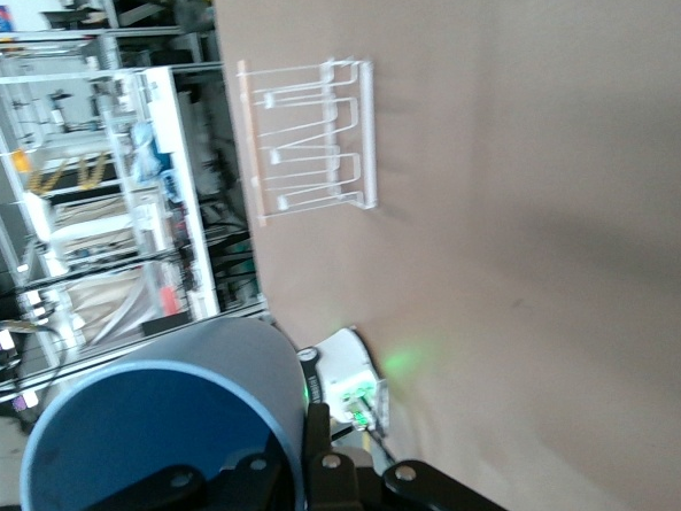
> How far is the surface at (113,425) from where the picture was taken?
0.164 meters.
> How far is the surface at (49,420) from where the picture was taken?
0.134 meters.
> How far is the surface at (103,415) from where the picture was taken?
0.160 meters.
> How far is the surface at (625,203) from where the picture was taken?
0.393 meters.
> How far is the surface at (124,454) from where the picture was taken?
0.166 meters.
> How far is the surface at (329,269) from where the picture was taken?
1.026 meters.
